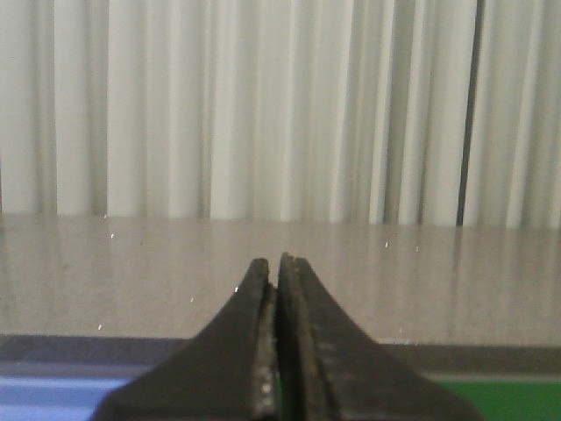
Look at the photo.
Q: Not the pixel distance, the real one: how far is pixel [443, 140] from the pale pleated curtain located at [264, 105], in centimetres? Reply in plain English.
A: The straight-line distance between pixel [443, 140] and the pale pleated curtain located at [264, 105] is 49.9 cm.
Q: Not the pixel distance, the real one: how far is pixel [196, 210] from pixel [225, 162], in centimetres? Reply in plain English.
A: The straight-line distance between pixel [196, 210] and pixel [225, 162] is 16.7 cm.
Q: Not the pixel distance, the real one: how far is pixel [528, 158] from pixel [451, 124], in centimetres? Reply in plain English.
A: The straight-line distance between pixel [528, 158] and pixel [451, 124] is 22.7 cm.
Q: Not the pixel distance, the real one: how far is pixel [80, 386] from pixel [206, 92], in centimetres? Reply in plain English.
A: The straight-line distance between pixel [80, 386] and pixel [206, 92] is 80.7 cm.
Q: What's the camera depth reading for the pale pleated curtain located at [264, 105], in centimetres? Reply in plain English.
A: The depth at the pale pleated curtain located at [264, 105] is 116.4 cm.
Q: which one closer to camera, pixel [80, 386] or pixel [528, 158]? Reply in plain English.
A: Of pixel [80, 386] and pixel [528, 158], the shallower in depth is pixel [80, 386].
